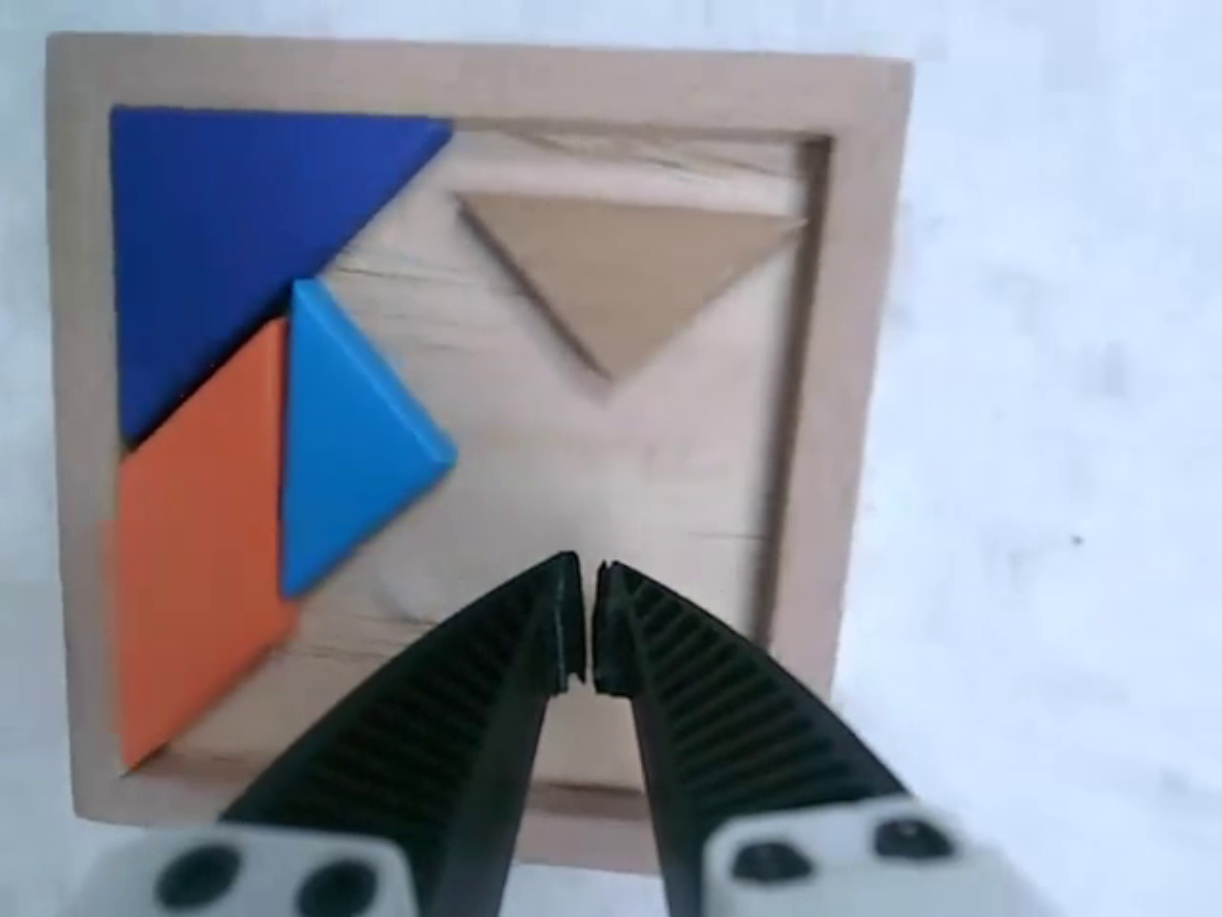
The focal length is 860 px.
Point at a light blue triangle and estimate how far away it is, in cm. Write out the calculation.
Location: (354, 430)
Endpoints: (284, 436), (452, 444)
Size in the image = √((452 − 284)² + (444 − 436)²) = 168 px
True size ≈ 2.5 cm
Distance from the camera = focal length × true size / size in the image = 860 × 2.5 / 168 = 12.8 cm
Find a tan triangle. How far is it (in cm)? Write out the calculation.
Location: (621, 268)
Endpoints: (616, 383), (631, 204)
Size in the image = √((631 − 616)² + (383 − 204)²) = 180 px
True size ≈ 2.6 cm
Distance from the camera = focal length × true size / size in the image = 860 × 2.6 / 180 = 12.4 cm
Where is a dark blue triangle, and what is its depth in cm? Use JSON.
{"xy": [251, 213], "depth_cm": 12.6}
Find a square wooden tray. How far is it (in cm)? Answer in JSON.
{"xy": [480, 86], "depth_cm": 12.5}
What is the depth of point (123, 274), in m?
0.130
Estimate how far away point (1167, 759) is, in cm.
13.9
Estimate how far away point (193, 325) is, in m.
0.130
